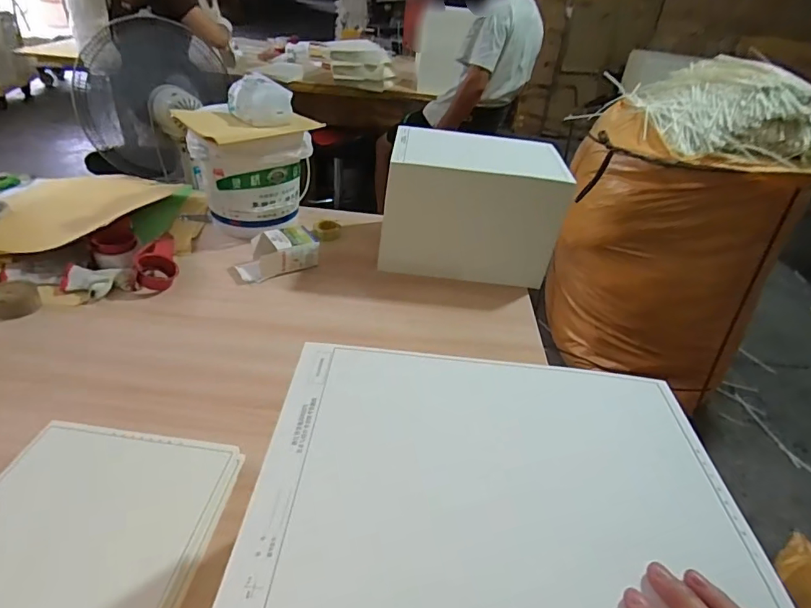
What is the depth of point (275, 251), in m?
1.007
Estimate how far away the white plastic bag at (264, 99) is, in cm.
106.2
